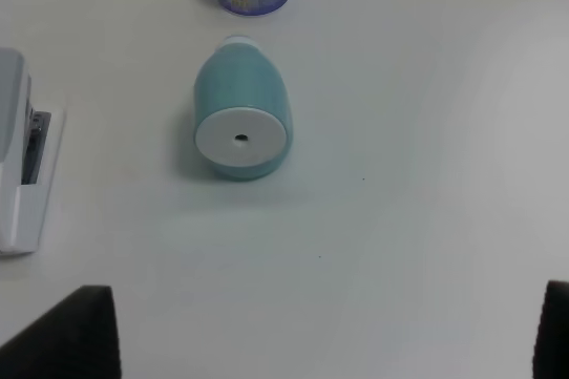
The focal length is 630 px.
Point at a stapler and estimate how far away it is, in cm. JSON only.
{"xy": [5, 160], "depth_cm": 39.4}
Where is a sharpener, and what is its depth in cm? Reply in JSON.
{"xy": [243, 119], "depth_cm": 39.2}
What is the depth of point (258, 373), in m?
0.376
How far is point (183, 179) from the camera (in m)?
0.464
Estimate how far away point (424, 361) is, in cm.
37.7
